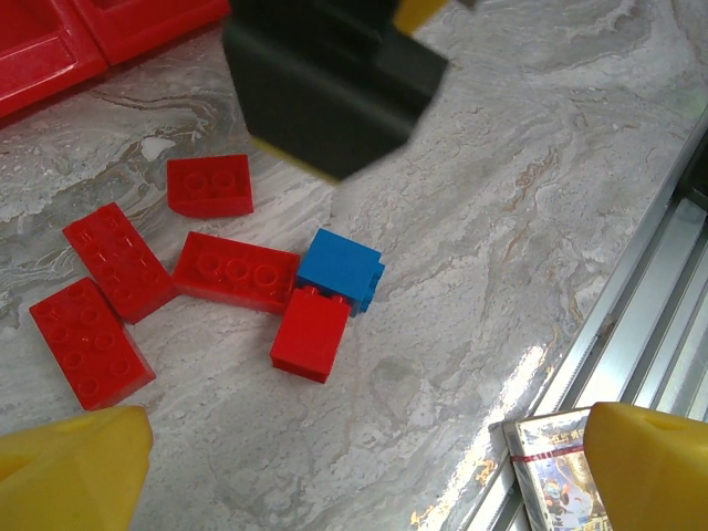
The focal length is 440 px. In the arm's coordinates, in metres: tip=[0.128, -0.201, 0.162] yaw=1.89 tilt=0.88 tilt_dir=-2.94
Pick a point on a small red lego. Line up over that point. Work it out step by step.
Small red lego: at (100, 358)
Where the gripper would land: (327, 449)
Gap right in the image ~ -0.117 m
Gap up in the image ~ 0.040 m
Image right, in the arm's axes = (cos(yaw), sin(yaw)) = (cos(1.89), sin(1.89)) = (-0.314, 0.949)
Image up, in the arm's axes = (-sin(yaw), cos(yaw)) = (-0.949, -0.314)
Move = gap right * image right + gap up * image up = -0.117 * (-0.314, 0.949) + 0.040 * (-0.949, -0.314) = (-0.001, -0.124) m
Goal = tip + move = (0.128, -0.201) + (-0.001, -0.124) = (0.127, -0.325) m
Distance to move = sqrt((-0.001)**2 + (-0.124)**2) = 0.124 m
Already lined up (within 0.02 m)? 0.124 >= 0.02, so no
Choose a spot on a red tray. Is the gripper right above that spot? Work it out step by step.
Red tray: at (50, 52)
Where the gripper would land: (327, 449)
Gap right in the image ~ -0.178 m
Gap up in the image ~ 0.218 m
Image right, in the arm's axes = (cos(yaw), sin(yaw)) = (cos(1.89), sin(1.89)) = (-0.314, 0.949)
Image up, in the arm's axes = (-sin(yaw), cos(yaw)) = (-0.949, -0.314)
Move = gap right * image right + gap up * image up = -0.178 * (-0.314, 0.949) + 0.218 * (-0.949, -0.314) = (-0.151, -0.237) m
Goal = tip + move = (0.128, -0.201) + (-0.151, -0.237) = (-0.023, -0.438) m
Distance to move = sqrt((-0.151)**2 + (-0.237)**2) = 0.281 m
Lined up (within 0.02 m)? 0.281 >= 0.02, so no
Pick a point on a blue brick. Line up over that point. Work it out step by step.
Blue brick: at (337, 264)
Where the gripper would land: (327, 449)
Gap right in the image ~ 0.000 m
Gap up in the image ~ 0.093 m
Image right, in the arm's axes = (cos(yaw), sin(yaw)) = (cos(1.89), sin(1.89)) = (-0.314, 0.949)
Image up, in the arm's axes = (-sin(yaw), cos(yaw)) = (-0.949, -0.314)
Move = gap right * image right + gap up * image up = 0.000 * (-0.314, 0.949) + 0.093 * (-0.949, -0.314) = (-0.088, -0.029) m
Goal = tip + move = (0.128, -0.201) + (-0.088, -0.029) = (0.040, -0.230) m
Distance to move = sqrt((-0.088)**2 + (-0.029)**2) = 0.093 m
Already lined up (within 0.02 m)? 0.093 >= 0.02, so no
